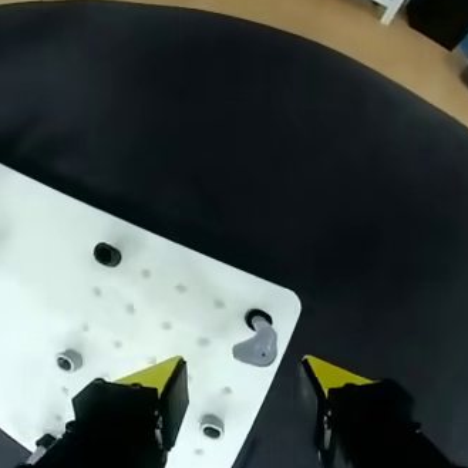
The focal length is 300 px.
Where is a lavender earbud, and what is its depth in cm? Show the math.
Pixel: (258, 344)
Opposite edges: (246, 363), (273, 326)
Apparent size = √((273 - 246)² + (363 - 326)²) = 46 px
Physical size ≈ 1.9 cm
Distance from the camera = focal length · physical size / apparent size = 300 · 1.9 / 46 = 12.4 cm
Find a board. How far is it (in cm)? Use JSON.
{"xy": [14, 278], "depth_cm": 13.3}
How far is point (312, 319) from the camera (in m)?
0.159
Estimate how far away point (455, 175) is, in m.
0.188
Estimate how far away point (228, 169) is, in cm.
16.5
